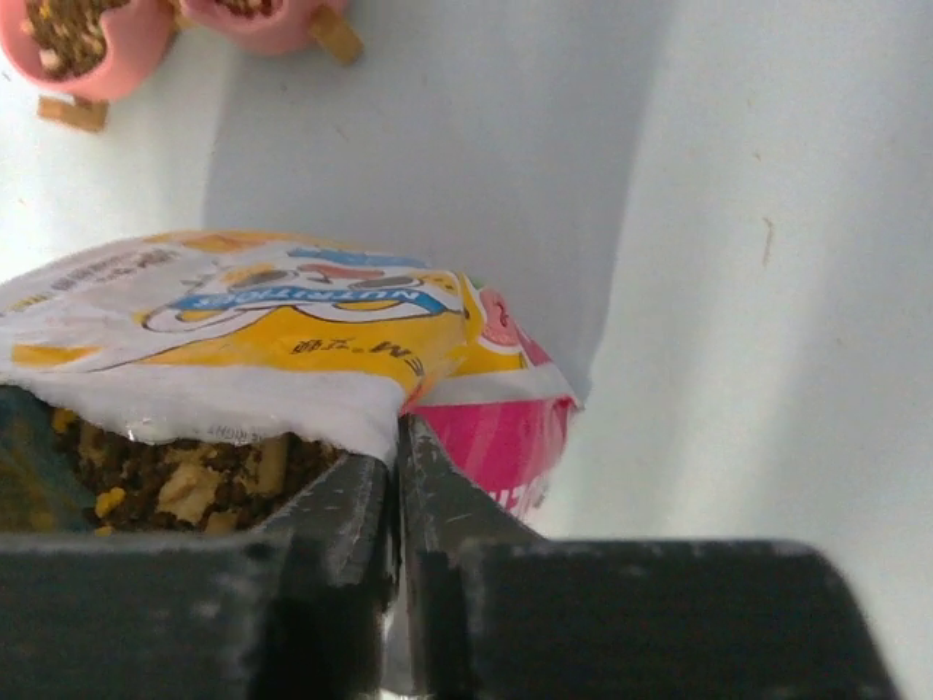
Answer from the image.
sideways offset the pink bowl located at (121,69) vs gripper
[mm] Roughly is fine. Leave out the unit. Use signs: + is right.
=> -197
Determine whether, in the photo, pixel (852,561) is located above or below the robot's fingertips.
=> below
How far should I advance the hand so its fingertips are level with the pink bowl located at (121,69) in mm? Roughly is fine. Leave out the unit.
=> 354
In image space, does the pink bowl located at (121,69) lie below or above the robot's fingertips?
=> above
